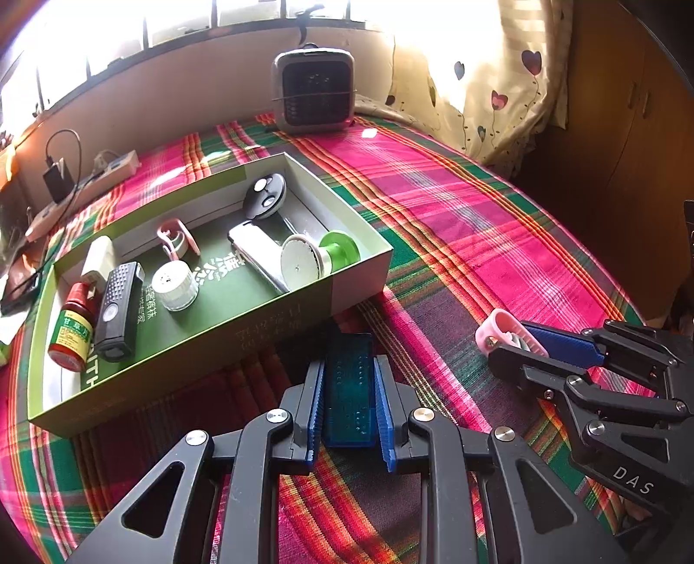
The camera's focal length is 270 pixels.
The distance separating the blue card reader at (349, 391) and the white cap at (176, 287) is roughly 11.2cm.
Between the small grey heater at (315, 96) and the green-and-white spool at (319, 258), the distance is 31.0cm.
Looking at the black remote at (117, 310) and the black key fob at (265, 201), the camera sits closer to the black remote.
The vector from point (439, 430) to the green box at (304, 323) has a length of 8.7cm.
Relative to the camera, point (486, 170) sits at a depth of 30.3cm.
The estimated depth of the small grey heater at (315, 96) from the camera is 29.2cm.
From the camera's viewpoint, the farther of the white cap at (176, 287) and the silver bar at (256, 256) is the silver bar.
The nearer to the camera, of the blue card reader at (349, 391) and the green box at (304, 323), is the blue card reader.
